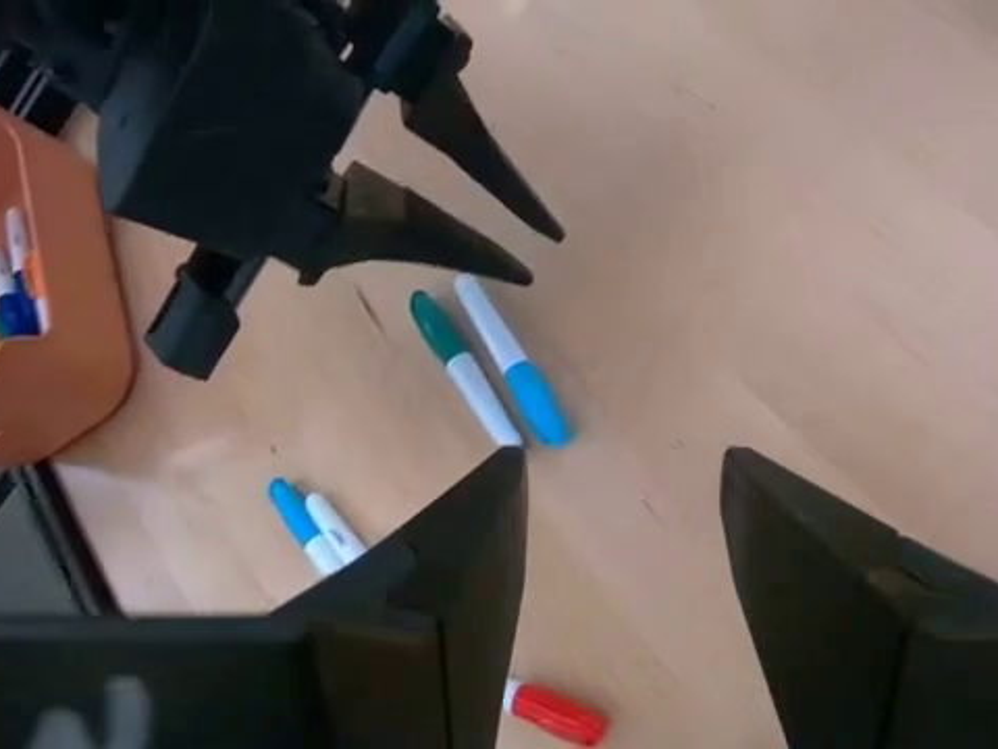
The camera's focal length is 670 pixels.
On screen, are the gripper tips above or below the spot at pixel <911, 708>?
Above
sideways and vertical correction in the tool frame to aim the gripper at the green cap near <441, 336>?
Left: 0.064 metres; down: 0.031 metres
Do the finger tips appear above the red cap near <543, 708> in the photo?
Yes
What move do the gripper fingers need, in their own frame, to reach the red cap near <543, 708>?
Left: 0.019 metres; down: 0.152 metres; forward: 0.098 metres
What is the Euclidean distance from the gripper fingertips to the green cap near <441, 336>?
0.197 metres
